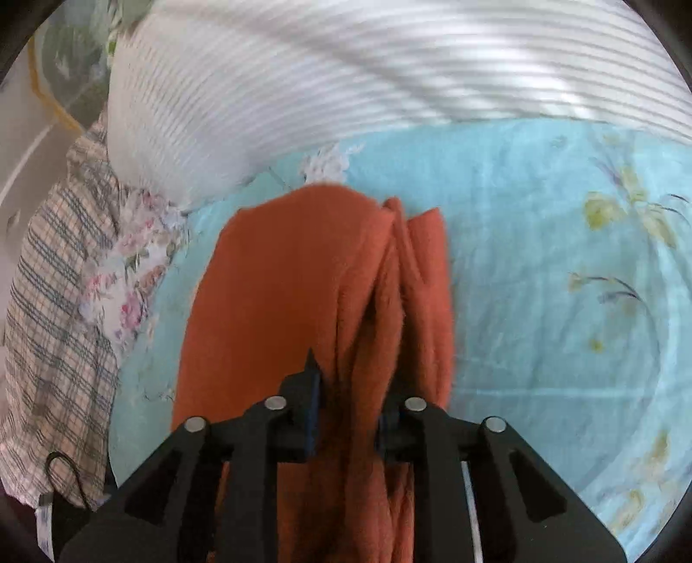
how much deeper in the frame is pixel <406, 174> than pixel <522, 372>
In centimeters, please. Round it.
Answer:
11
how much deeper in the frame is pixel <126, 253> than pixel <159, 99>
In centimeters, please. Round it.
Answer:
25
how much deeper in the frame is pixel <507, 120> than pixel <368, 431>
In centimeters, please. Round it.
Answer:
8
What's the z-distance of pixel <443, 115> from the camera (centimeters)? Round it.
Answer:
20
